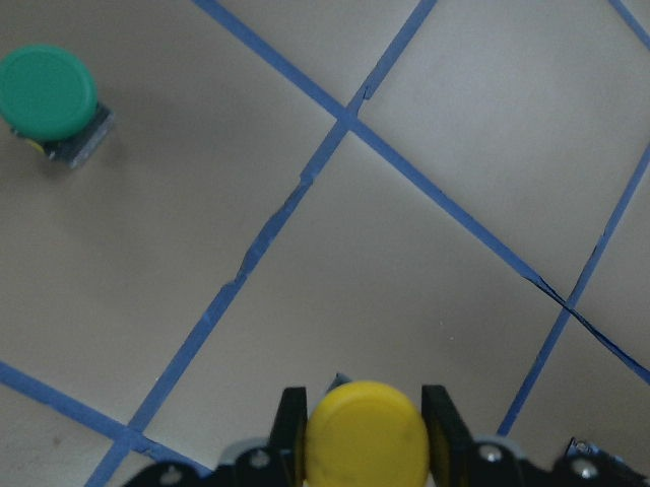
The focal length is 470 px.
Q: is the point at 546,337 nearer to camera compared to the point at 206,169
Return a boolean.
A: False
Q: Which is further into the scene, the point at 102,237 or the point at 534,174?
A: point at 534,174
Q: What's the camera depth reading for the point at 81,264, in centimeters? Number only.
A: 26.6
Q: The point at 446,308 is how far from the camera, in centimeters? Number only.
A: 34.7
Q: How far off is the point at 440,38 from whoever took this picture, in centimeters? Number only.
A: 34.0
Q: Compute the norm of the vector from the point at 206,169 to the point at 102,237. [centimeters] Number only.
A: 7.2
